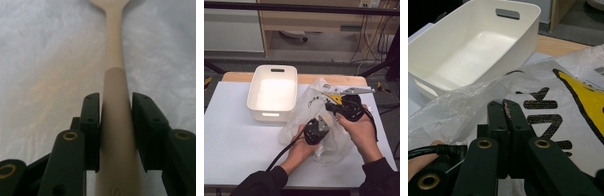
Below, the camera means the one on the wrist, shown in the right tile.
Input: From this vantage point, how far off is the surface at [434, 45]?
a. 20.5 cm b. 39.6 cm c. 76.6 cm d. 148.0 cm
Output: b
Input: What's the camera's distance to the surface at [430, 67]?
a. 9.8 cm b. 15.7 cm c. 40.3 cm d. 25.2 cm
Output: c
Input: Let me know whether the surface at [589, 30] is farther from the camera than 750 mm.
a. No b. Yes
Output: b
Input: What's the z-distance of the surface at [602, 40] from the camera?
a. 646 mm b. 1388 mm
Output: b
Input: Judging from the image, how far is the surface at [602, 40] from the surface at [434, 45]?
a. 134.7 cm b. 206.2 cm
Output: a
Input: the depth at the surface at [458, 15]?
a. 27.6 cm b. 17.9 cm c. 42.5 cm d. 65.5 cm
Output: c
